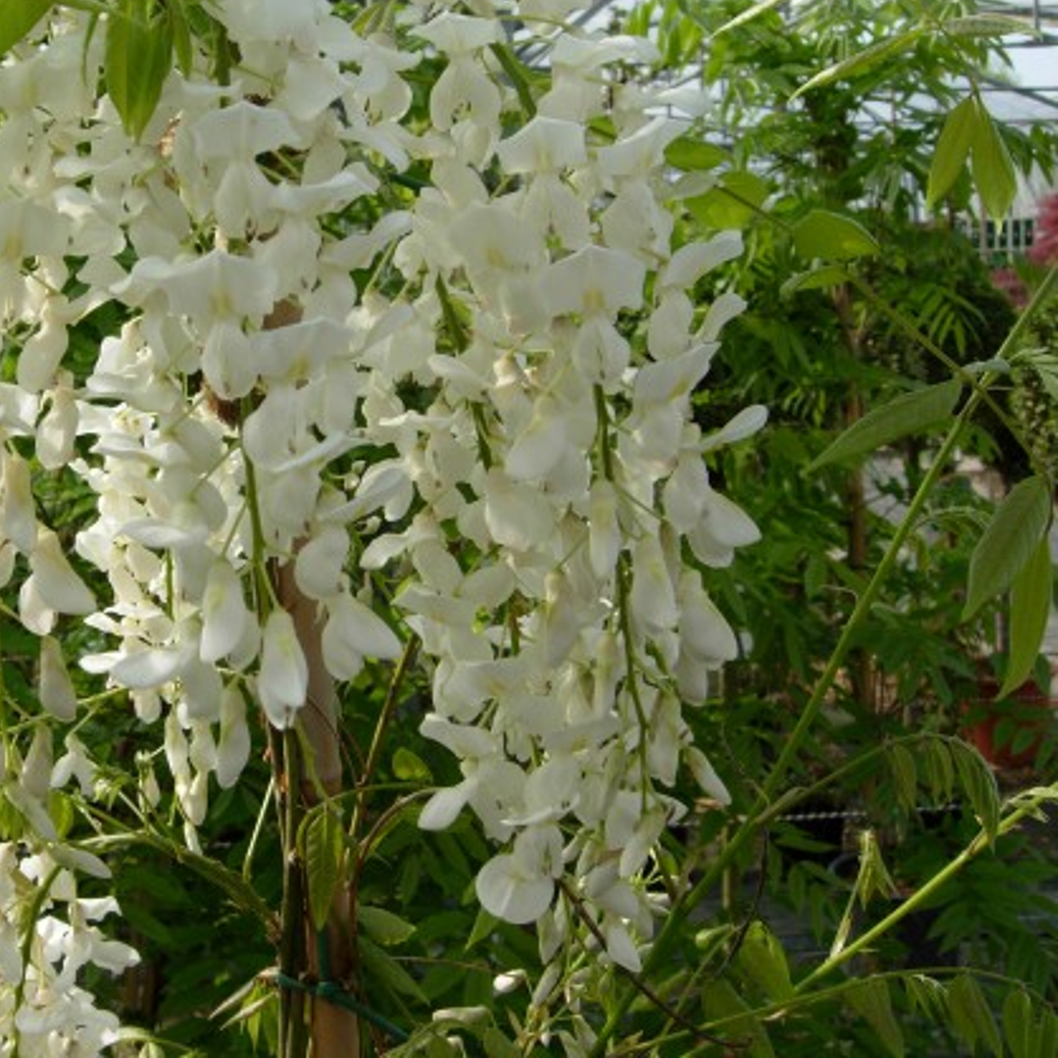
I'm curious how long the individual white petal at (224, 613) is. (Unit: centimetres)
2.3 centimetres

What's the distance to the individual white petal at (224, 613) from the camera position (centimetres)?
66.0 centimetres

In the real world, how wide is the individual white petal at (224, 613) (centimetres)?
1.1 centimetres

